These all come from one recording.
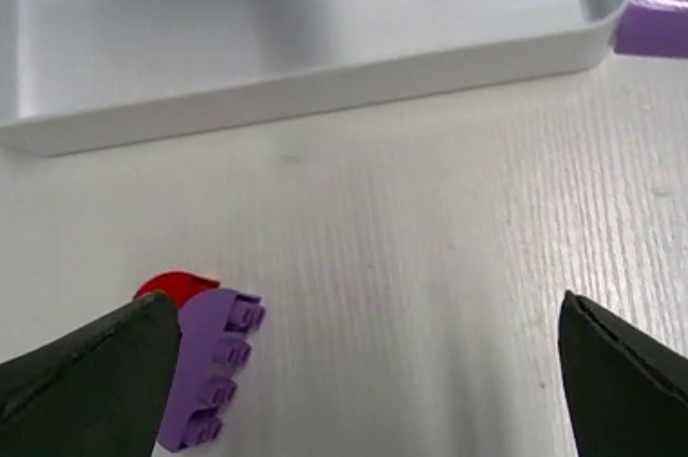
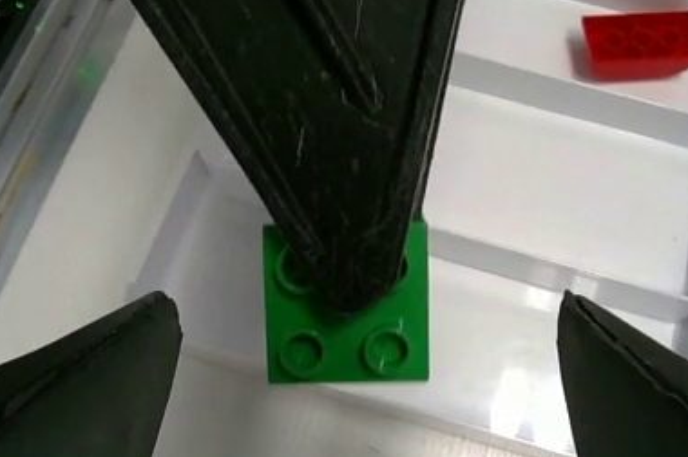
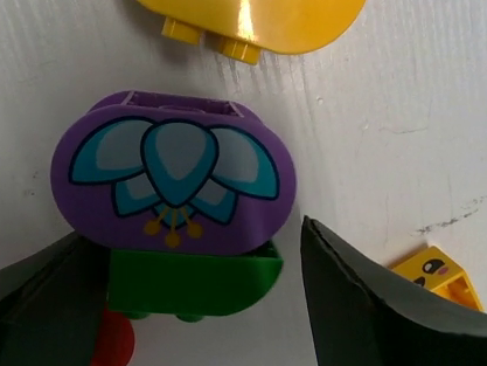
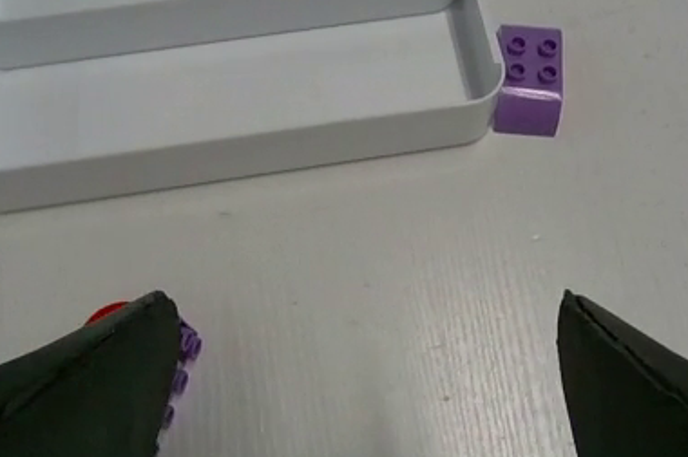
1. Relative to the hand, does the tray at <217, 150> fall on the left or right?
The answer is left.
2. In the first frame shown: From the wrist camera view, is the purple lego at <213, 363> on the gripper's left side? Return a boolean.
true
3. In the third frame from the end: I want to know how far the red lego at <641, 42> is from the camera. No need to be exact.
39 cm, roughly.
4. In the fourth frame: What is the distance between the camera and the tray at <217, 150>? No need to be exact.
I'd estimate 33 cm.
